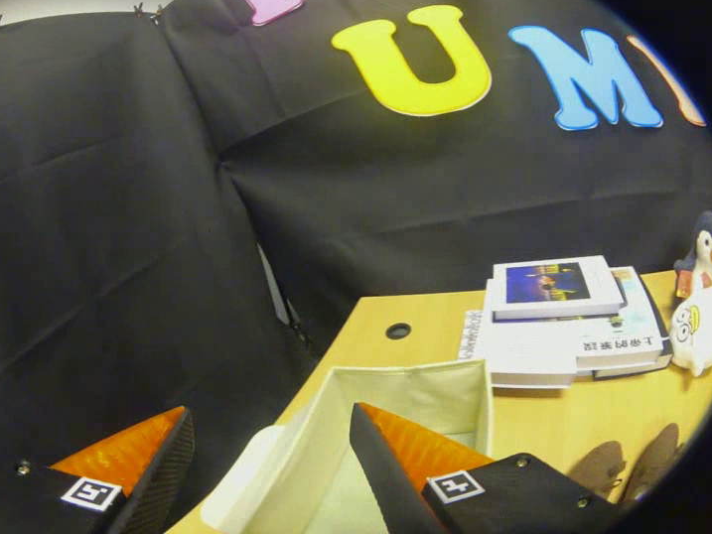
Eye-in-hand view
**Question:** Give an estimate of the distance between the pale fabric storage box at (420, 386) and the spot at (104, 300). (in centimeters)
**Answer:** They're about 64.8 centimetres apart.

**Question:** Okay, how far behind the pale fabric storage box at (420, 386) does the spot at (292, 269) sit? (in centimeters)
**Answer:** It's 69.5 centimetres farther away.

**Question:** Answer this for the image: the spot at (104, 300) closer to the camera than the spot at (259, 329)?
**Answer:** yes

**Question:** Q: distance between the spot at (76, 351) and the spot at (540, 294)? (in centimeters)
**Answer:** ~90.3 centimetres

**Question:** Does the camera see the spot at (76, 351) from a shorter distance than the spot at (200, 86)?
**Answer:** yes

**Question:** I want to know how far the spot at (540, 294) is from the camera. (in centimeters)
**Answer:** 50.9 centimetres.

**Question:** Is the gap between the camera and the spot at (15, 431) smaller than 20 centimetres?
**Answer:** no

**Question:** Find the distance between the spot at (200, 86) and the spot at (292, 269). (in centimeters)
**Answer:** About 75.1 centimetres, straight-line.

